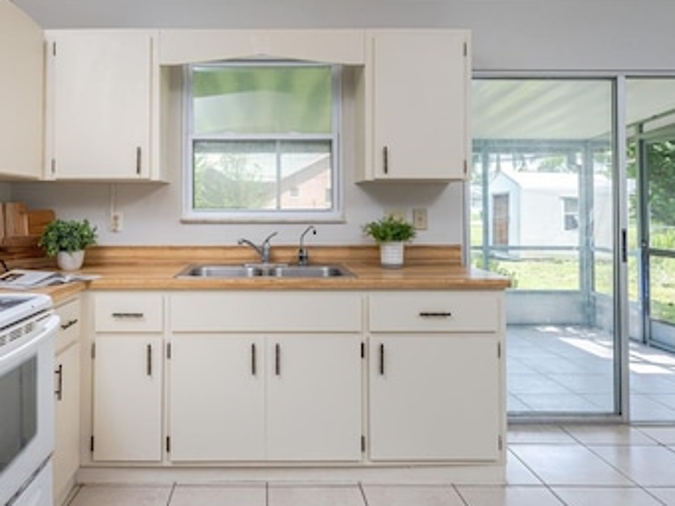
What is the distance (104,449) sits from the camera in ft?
7.30

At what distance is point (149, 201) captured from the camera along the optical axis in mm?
2820

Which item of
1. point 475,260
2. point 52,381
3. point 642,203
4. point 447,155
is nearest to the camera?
point 52,381

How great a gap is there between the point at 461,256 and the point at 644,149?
1.98 metres

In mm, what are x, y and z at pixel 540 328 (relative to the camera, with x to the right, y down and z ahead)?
(1243, 459, 3508)

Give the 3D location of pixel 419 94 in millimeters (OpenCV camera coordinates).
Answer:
(391, -801, 2627)

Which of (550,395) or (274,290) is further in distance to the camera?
(550,395)

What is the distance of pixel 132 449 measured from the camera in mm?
2240

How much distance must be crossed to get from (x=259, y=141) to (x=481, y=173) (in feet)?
4.43

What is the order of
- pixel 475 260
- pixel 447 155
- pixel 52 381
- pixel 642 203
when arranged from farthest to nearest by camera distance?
1. pixel 642 203
2. pixel 475 260
3. pixel 447 155
4. pixel 52 381

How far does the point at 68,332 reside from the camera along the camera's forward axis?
2043 millimetres

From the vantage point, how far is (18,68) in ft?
6.97

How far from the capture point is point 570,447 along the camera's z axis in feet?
9.75

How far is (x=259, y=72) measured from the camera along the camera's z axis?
2.89 meters

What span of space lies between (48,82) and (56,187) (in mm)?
627

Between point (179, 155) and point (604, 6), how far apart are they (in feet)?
8.45

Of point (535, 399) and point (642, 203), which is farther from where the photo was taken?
point (642, 203)

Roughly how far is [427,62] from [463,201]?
83 cm

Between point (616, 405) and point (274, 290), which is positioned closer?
point (274, 290)

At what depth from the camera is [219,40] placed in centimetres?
250

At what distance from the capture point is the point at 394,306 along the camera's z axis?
93.3 inches

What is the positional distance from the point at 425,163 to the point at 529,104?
1.00 m

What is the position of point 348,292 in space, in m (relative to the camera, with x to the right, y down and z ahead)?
(0.03, 0.17, 2.33)
